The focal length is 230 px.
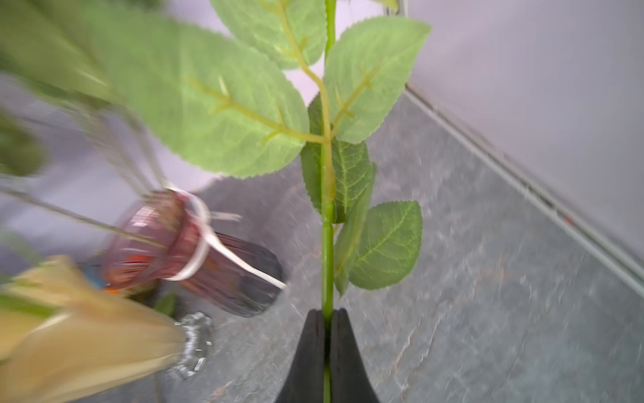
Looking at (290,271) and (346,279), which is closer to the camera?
(346,279)

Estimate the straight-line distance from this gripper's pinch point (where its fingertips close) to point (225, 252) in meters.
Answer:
0.22

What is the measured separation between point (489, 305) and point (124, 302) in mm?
459

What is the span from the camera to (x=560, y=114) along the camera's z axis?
0.27 m

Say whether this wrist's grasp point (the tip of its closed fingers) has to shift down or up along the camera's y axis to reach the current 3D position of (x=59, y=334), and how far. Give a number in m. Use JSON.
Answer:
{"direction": "down", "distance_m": 0.068}

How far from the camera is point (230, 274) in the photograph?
0.29 metres

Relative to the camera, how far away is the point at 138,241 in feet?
0.83

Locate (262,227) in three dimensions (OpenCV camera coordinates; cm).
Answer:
(-12.4, 6.0, 46.0)

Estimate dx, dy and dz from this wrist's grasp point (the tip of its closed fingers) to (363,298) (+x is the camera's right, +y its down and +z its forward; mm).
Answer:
(58, 90, 238)

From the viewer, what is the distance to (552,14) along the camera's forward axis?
0.24 m

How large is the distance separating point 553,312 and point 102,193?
81.6 centimetres

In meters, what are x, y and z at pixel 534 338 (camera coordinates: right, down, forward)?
(0.240, 0.151, 0.256)

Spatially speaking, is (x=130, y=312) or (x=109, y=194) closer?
(x=130, y=312)

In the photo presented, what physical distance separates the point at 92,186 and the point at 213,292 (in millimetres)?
436

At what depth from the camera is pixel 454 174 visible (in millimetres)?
383

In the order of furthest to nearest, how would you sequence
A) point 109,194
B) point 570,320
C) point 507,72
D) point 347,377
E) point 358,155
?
point 109,194 > point 507,72 > point 570,320 > point 358,155 > point 347,377

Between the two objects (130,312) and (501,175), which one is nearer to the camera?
(130,312)

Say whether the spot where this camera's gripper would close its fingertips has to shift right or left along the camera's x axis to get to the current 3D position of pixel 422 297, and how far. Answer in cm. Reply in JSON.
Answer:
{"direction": "right", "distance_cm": 13.5}

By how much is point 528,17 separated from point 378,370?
43.2 cm

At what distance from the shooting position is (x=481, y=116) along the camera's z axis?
0.38 m

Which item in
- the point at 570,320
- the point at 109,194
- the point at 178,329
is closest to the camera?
the point at 570,320

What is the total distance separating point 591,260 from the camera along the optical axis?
273 mm

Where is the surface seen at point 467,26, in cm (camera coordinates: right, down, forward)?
(21.4, -23.4, 33.4)

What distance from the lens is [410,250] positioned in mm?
91

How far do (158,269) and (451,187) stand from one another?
41.1cm

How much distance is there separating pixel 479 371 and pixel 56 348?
42.8cm

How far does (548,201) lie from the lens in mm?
320
